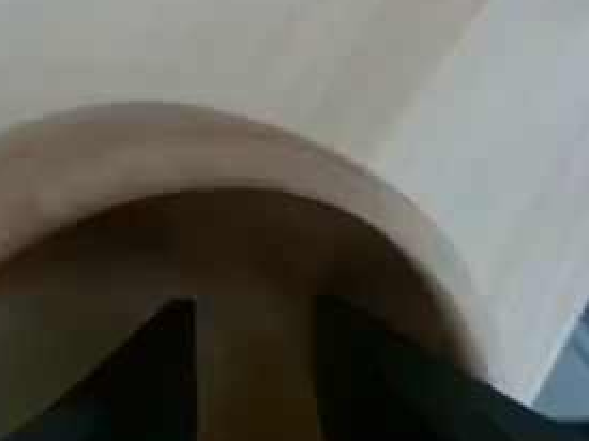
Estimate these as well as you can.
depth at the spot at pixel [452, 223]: 7 in
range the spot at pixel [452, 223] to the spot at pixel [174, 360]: 5 in
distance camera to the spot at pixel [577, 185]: 8 in
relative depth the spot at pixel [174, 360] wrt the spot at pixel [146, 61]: -2 in
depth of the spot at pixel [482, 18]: 7 in
